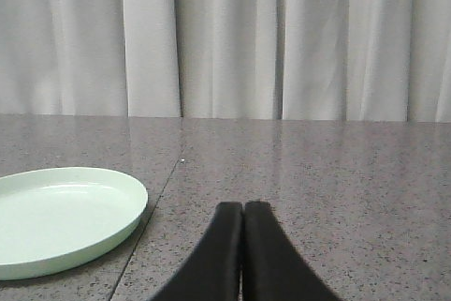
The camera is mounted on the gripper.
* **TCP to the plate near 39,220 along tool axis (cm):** 26.9
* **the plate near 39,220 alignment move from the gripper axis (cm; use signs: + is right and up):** (-18.7, -17.2)
